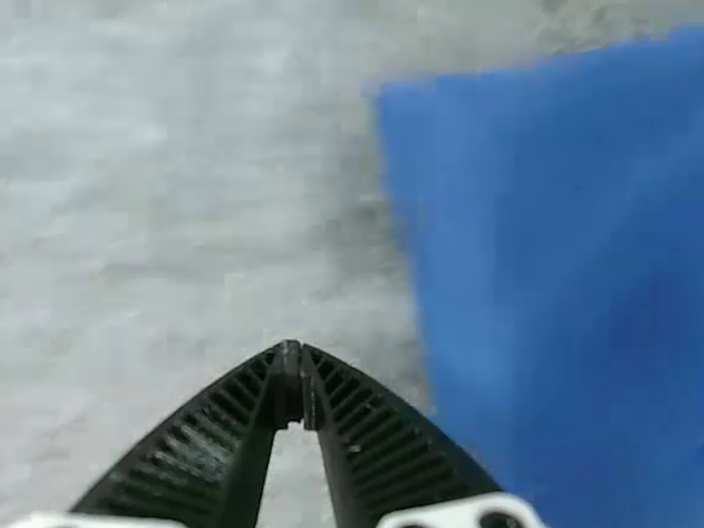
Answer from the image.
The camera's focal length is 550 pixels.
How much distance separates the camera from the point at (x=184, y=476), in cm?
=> 8.4
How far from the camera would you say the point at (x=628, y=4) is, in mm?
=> 138
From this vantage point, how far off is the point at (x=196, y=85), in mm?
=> 135
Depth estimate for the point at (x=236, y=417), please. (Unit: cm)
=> 9.9
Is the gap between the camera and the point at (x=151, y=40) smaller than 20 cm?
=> yes
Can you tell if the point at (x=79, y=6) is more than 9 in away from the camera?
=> no
